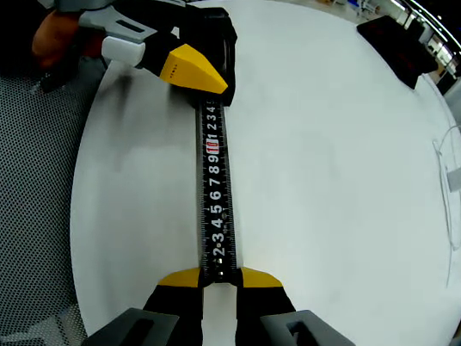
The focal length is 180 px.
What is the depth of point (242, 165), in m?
0.151
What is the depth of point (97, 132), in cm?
17.1
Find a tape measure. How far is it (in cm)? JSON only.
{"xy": [219, 264], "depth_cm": 10.8}
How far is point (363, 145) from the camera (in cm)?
15.4
